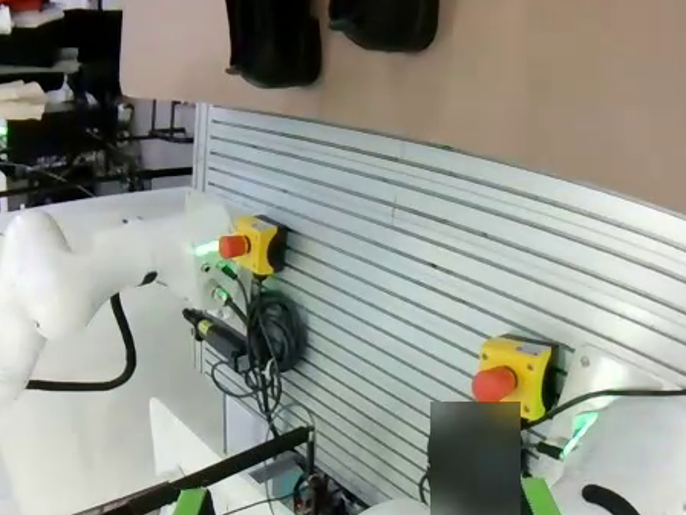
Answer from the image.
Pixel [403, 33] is 4.4cm above the table.
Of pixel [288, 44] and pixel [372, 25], pixel [288, 44] is lower.
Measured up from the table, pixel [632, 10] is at 0.0cm.
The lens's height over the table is 43.4cm.
